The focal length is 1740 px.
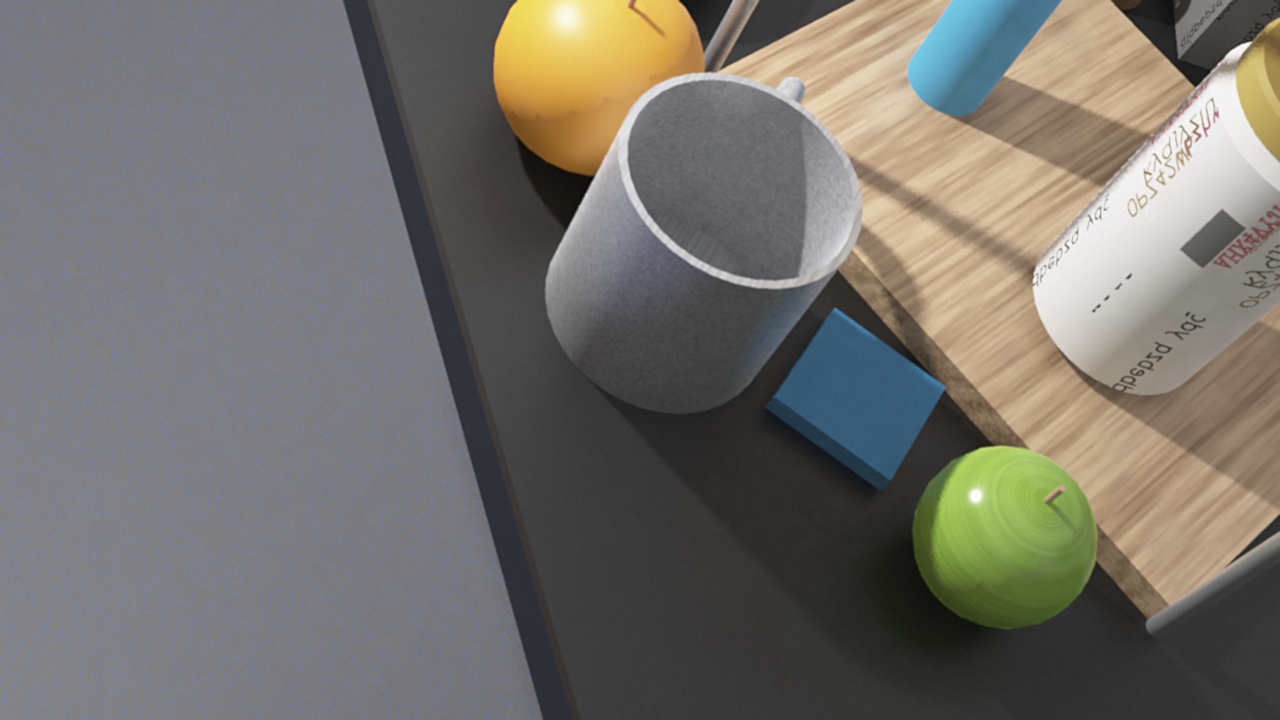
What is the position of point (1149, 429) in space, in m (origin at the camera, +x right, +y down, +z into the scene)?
(0.201, 0.027, 0.685)

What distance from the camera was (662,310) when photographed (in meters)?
0.581

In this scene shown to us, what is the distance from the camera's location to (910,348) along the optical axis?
0.683m

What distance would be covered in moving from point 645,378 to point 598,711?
0.392 feet

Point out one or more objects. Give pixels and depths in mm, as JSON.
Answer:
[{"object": "tile", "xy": [856, 399], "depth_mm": 652}]

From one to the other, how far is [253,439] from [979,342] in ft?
2.945

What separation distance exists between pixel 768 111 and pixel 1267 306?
19.8 centimetres

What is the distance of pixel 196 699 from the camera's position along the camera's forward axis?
1.325 meters

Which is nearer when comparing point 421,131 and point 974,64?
point 421,131

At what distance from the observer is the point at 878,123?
721 mm

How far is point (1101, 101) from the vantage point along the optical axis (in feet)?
2.540

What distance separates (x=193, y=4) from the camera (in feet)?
5.431

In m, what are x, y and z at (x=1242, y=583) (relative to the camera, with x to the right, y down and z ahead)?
(0.212, 0.079, 0.610)

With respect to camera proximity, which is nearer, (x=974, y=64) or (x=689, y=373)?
(x=689, y=373)

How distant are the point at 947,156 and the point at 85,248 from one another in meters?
0.972

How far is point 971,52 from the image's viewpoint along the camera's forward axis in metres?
0.707

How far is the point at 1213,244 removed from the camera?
0.609 m
